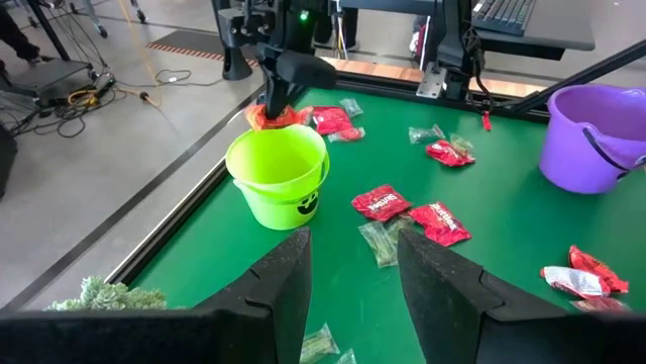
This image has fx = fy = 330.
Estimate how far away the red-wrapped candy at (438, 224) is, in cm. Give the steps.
Actual size ≈ 7.5 cm
Edges: (421, 206), (455, 242)
Apparent size = √((455 − 421)² + (242 − 206)²) = 50 px
Depth = focal length × actual size ÷ apparent size = 330 × 7.5 ÷ 50 = 49.5 cm
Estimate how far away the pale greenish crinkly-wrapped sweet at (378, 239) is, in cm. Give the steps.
Actual size ≈ 7.5 cm
Edges: (370, 222), (392, 265)
Apparent size = √((392 − 370)² + (265 − 222)²) = 48 px
Depth = focal length × actual size ÷ apparent size = 330 × 7.5 ÷ 48 = 51.6 cm
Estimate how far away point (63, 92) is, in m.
2.650
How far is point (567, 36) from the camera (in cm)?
88.4
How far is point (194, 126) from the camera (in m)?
2.297
